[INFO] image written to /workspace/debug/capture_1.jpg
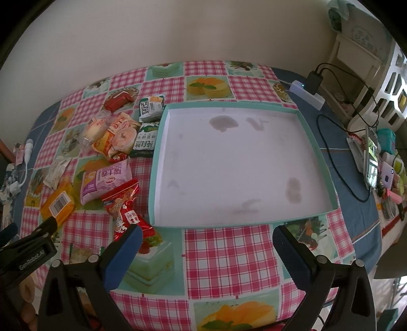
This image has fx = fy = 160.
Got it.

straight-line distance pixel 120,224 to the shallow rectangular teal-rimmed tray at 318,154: 34.3 centimeters.
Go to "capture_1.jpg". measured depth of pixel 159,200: 22.5 centimeters.
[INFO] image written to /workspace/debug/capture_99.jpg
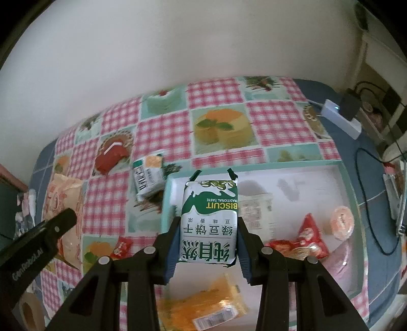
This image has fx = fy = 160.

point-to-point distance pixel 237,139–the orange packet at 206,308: 26.2 centimeters.
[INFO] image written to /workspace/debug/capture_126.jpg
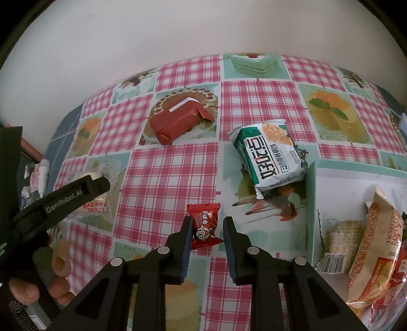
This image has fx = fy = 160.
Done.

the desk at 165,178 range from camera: 17.6 centimeters.
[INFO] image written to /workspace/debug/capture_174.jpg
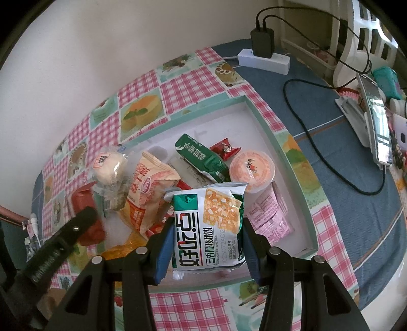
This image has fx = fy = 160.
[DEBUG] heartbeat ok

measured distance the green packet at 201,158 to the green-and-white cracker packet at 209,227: 8.4 centimeters.
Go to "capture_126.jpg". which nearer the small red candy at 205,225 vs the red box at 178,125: The small red candy.
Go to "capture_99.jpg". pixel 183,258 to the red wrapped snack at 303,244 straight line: 13.2 centimeters.
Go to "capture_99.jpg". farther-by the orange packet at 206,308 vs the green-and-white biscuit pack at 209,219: 2.2 centimeters.
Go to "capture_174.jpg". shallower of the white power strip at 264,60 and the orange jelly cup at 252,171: The orange jelly cup.
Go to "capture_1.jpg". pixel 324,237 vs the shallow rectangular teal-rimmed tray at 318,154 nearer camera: Pixel 324,237.
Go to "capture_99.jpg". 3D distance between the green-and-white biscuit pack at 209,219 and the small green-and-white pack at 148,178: 15.9 centimeters.
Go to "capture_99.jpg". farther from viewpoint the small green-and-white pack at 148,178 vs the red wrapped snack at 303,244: The small green-and-white pack.
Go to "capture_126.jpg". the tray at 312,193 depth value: 11.2 centimeters.
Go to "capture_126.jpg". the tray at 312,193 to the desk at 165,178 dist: 15.2 centimeters.
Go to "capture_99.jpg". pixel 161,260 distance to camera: 7.1 centimeters.
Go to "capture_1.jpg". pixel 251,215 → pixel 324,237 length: 14.4 centimeters.
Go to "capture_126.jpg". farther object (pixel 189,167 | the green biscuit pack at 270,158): Pixel 189,167.
